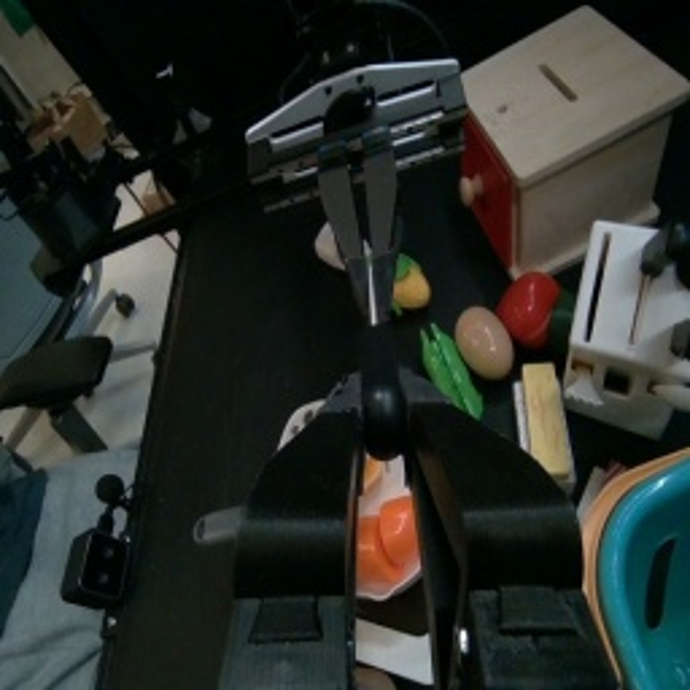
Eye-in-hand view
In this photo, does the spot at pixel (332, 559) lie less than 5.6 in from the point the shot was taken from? yes
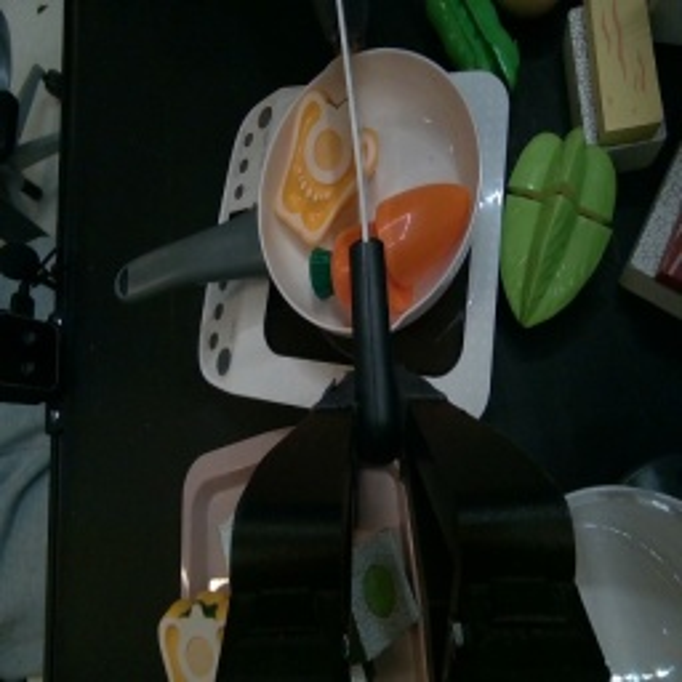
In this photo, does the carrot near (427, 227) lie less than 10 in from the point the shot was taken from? yes
